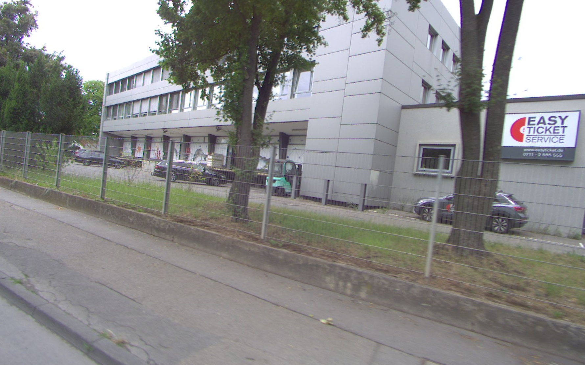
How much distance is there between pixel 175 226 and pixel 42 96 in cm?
1184

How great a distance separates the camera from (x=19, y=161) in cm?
1252

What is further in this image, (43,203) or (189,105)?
(189,105)

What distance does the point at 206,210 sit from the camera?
7.24m

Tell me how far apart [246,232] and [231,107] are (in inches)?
89.8

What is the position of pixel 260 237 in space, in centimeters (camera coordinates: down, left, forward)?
(90, 54, 543)

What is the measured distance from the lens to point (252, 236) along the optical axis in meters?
5.49

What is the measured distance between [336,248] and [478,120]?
2795 millimetres

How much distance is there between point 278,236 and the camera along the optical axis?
550 centimetres

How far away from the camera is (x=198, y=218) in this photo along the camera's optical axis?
251 inches

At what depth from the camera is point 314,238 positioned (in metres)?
5.33

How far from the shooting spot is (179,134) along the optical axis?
34.5 metres

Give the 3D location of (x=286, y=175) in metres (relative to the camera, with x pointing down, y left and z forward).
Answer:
(-0.38, 0.36, 19.55)

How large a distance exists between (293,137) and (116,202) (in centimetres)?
1767

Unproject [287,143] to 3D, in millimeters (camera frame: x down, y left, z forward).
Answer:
(-2843, 435, 24630)

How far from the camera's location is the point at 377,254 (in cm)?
505

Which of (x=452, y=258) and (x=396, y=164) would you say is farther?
(x=396, y=164)

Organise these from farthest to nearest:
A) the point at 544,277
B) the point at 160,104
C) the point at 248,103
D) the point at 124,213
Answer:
the point at 160,104, the point at 124,213, the point at 248,103, the point at 544,277

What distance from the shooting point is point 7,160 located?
38.0 ft

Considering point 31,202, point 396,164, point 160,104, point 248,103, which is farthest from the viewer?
point 160,104

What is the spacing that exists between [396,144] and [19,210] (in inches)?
628

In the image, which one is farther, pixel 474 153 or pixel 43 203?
pixel 43 203

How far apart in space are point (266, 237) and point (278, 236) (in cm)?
27
